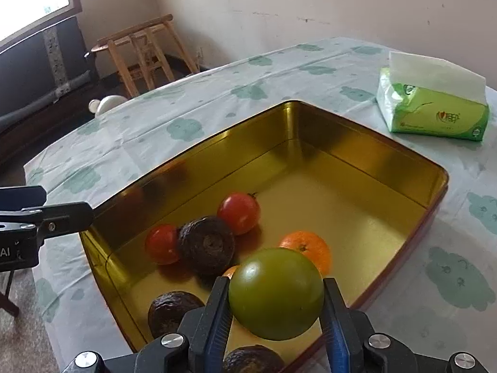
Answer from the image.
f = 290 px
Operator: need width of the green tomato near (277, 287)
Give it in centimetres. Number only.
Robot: 3.4
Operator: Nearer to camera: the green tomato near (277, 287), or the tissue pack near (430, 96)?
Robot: green tomato
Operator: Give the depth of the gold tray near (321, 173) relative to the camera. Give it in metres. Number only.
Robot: 0.275
